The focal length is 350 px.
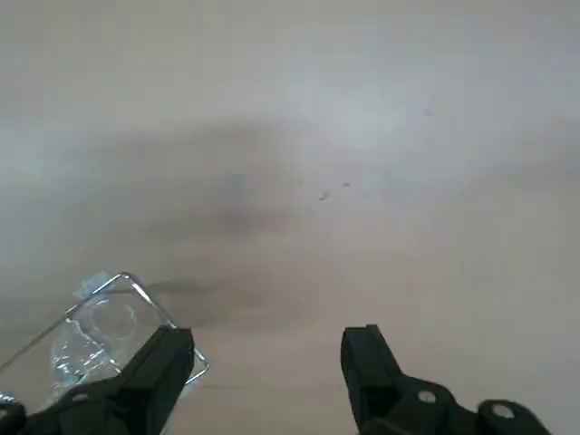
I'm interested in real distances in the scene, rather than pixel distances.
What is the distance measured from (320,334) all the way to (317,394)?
0.360 feet

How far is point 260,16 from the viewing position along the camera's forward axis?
0.427 m

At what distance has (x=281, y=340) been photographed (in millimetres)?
538

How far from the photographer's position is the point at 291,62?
44.1cm

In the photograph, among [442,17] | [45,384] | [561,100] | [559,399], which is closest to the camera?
[442,17]

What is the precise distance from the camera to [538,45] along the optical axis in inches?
17.64

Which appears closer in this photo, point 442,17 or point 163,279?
point 442,17

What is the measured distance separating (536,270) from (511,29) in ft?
1.125

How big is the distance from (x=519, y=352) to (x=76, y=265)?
69.5 centimetres

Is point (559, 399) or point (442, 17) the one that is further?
point (559, 399)

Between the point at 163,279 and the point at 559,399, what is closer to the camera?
the point at 163,279

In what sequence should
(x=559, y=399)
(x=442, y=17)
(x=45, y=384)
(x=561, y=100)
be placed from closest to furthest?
1. (x=442, y=17)
2. (x=561, y=100)
3. (x=45, y=384)
4. (x=559, y=399)

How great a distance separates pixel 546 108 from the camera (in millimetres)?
468

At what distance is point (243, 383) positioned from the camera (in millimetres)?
554

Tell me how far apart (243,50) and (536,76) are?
1.258 feet

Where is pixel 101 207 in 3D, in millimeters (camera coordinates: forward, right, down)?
(476, -260, -18)

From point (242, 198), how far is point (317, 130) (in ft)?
0.444

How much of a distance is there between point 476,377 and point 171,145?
59.3cm

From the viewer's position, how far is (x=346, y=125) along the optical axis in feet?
1.520

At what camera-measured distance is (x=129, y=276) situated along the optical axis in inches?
19.71

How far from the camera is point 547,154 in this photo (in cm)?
48.3

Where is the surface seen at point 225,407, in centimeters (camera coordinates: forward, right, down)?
(56.3, -10.9, 30.1)

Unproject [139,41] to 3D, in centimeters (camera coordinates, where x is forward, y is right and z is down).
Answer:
(42.7, -18.9, -22.1)
